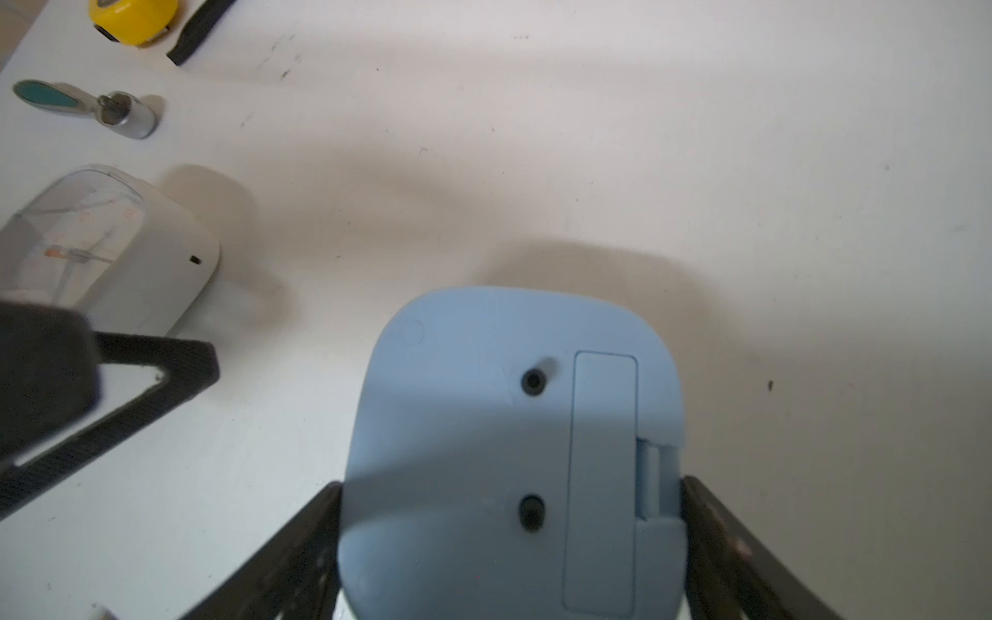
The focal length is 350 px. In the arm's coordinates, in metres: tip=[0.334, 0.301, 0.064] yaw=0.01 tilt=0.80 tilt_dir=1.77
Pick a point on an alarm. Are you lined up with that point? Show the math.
Alarm: at (510, 387)
Going straight down, the gripper lands at: (506, 501)
Error right in the image ~ 0.004 m
Error up in the image ~ 0.027 m
Image right, in the arm's axes = (cos(yaw), sin(yaw)) = (cos(0.01), sin(0.01)) = (1.000, 0.010)
Image up, in the arm's axes = (-sin(yaw), cos(yaw)) = (-0.010, 1.000)
Move = error right * image right + error up * image up = 0.004 * (1.000, 0.010) + 0.027 * (-0.010, 1.000) = (0.004, 0.027) m
New position = tip + move = (0.334, 0.301) + (0.004, 0.027) = (0.338, 0.328) m
Length of the move = sqrt(0.004**2 + 0.027**2) = 0.027 m
Lined up (within 0.02 m)? 0.027 >= 0.02, so no
